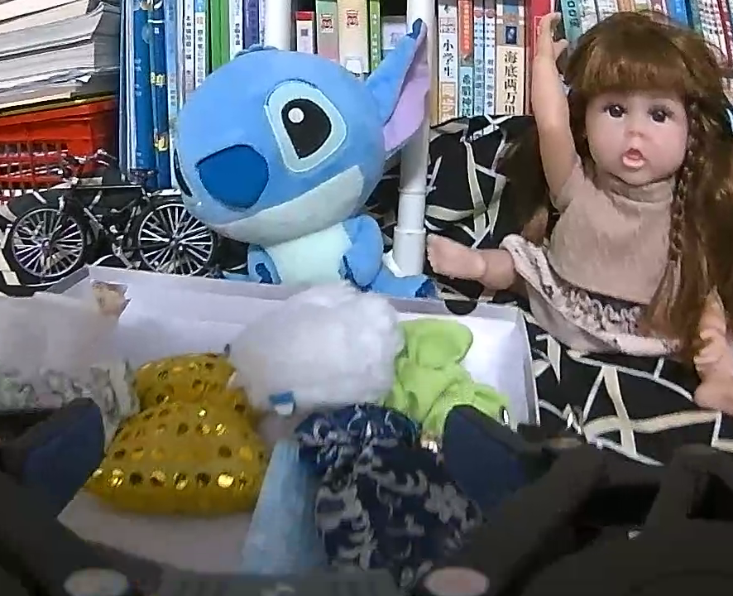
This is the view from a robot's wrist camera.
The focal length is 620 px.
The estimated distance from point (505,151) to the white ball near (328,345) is 24 centimetres.
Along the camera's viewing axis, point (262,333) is 29 centimetres out.
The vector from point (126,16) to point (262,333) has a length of 33 centimetres.
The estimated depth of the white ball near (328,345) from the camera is 27 centimetres.
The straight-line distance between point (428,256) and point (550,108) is 13 centimetres.
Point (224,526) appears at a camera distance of 23 centimetres.
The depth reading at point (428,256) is 43 centimetres.
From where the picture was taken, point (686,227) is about 35 centimetres away.
